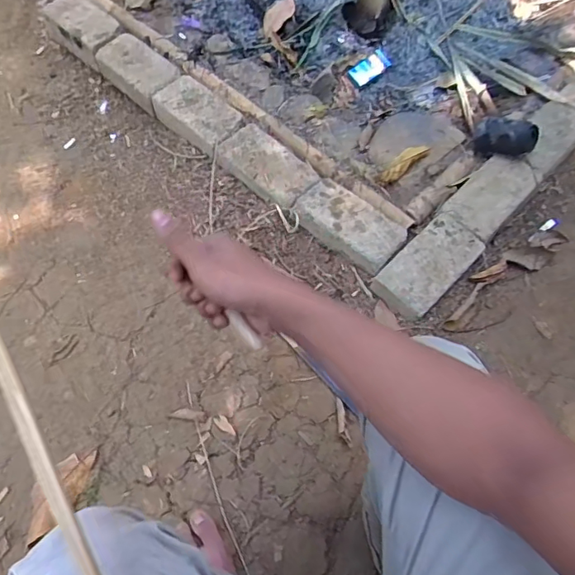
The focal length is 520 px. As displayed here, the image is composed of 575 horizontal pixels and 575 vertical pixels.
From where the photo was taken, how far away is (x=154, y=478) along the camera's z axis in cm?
84.1

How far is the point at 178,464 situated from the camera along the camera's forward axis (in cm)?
84.5

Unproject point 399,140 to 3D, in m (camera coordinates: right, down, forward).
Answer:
(0.240, -0.316, 1.123)

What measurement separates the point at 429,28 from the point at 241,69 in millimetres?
510

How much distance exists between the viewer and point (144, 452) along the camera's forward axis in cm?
86.2

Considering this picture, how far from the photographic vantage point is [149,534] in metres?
0.408

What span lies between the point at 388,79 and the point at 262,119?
1.304ft

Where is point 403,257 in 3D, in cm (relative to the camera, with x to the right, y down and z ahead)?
(21.1, -5.5, 95.2)

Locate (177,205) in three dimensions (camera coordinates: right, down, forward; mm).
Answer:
(-235, -175, 1109)

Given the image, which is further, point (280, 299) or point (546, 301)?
point (546, 301)

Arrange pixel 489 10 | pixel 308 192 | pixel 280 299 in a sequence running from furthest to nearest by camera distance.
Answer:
pixel 489 10 > pixel 308 192 > pixel 280 299

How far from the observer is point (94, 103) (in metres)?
1.246

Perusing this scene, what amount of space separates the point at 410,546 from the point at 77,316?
75.8 cm

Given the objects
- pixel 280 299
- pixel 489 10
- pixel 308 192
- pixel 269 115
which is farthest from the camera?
pixel 489 10

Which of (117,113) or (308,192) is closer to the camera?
(308,192)

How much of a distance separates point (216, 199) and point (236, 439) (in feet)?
1.622

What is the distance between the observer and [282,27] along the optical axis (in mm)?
1345

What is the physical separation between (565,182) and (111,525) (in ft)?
3.601

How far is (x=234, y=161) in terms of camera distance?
107.3 centimetres

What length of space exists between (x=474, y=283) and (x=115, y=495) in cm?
72.7

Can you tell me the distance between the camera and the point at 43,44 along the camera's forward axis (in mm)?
1348

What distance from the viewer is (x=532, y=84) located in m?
1.187

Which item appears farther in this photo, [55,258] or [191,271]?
[55,258]
